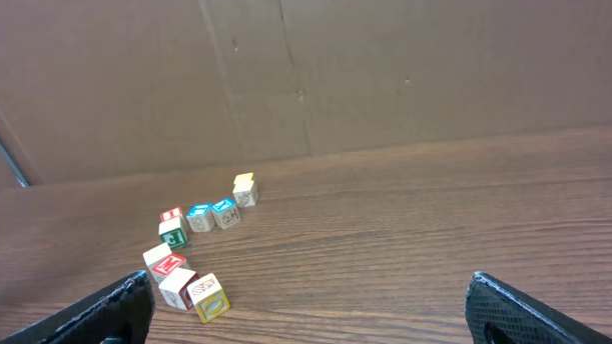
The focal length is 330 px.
The actual distance between point <245, 258> and point <385, 330> is close to 7.6 inches.
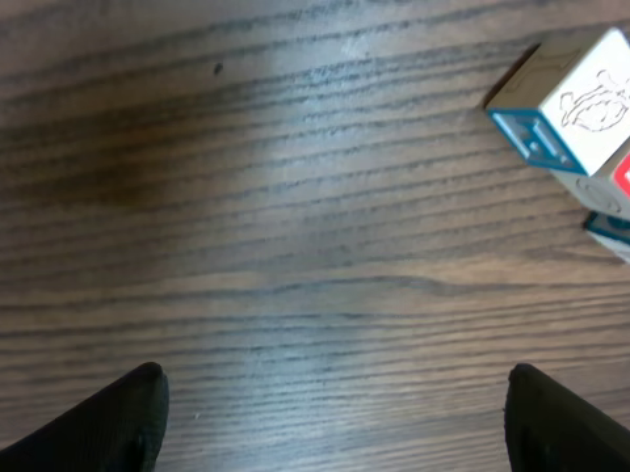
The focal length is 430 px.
The actual distance between point <557, 391> and point <89, 121> is close to 5.3 inches.
